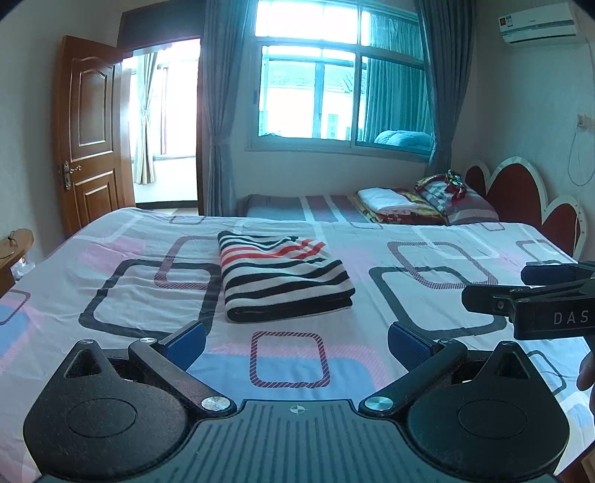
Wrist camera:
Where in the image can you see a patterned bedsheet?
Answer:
<372, 357>
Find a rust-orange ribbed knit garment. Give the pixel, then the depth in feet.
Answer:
not in frame
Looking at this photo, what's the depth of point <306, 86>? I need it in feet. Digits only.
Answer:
6.6
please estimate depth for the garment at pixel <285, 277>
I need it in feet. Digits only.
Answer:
1.6
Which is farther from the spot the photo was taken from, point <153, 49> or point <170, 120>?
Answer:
point <170, 120>
